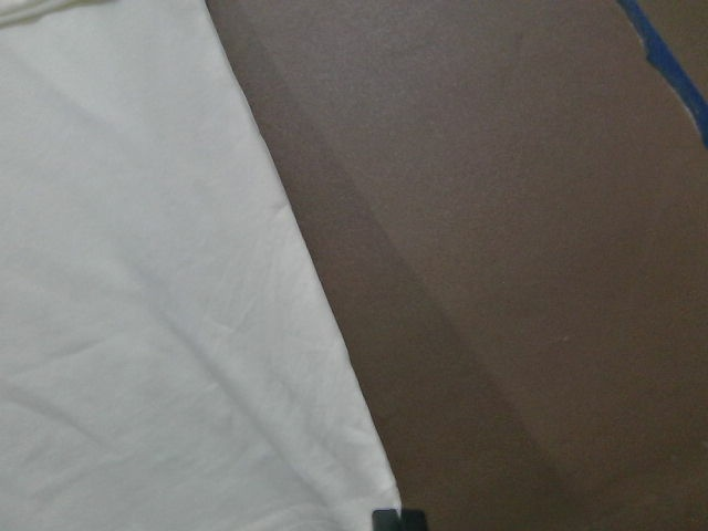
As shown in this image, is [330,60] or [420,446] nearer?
[420,446]

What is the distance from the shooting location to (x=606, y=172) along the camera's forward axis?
0.674 ft

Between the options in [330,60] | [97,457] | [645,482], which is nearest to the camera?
[645,482]

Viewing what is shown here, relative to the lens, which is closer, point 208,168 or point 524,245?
point 524,245

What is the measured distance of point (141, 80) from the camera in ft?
0.786

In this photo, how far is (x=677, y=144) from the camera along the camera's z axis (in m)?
0.204

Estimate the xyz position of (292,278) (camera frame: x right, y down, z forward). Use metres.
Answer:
(-0.026, 0.006, 0.210)

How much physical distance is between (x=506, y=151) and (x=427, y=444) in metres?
0.122

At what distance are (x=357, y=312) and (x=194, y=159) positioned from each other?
0.100 m

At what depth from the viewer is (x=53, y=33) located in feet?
0.824

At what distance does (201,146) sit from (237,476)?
0.140 meters

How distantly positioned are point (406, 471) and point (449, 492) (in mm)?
17

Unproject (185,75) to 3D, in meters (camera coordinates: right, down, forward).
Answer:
(-0.079, -0.087, 0.237)

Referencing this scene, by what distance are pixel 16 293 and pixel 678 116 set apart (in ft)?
0.956

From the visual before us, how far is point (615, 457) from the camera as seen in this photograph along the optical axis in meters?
0.185

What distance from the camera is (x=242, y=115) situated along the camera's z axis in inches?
8.98

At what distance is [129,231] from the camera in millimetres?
225

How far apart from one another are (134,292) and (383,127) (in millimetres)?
129

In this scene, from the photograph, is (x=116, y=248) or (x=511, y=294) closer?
(x=511, y=294)

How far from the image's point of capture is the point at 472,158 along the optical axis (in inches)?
8.42

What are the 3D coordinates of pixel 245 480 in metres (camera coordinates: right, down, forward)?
(-0.043, 0.084, 0.199)

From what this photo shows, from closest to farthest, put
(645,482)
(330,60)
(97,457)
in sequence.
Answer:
(645,482) → (97,457) → (330,60)

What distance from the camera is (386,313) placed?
8.13 inches
